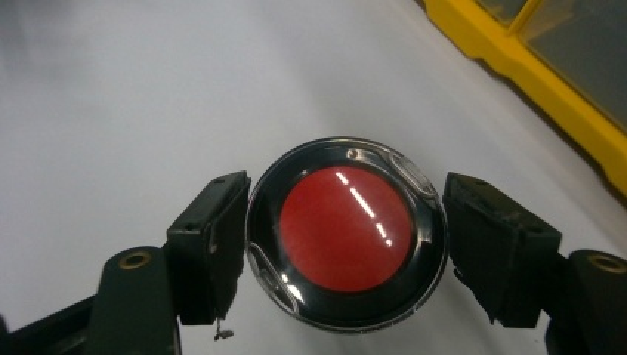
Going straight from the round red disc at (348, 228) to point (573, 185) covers 7.4 inches.
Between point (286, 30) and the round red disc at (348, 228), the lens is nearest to the round red disc at (348, 228).
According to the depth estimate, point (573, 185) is 7.7 inches from the camera.
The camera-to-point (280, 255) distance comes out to 3.1 inches.
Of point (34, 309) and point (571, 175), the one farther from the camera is point (571, 175).
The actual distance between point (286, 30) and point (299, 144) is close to 4.0 inches.
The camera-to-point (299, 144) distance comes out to 8.0 inches.
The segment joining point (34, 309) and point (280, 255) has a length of 6.3 inches.
